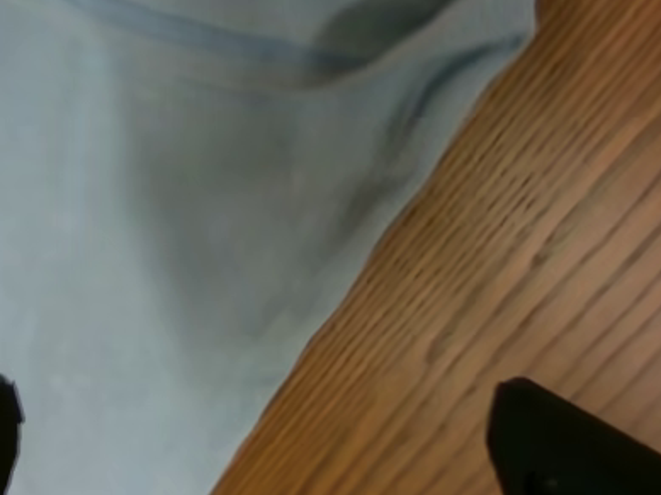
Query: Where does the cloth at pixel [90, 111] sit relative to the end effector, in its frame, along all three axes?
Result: 4.8cm to the left; 2.8cm up; 8.7cm forward
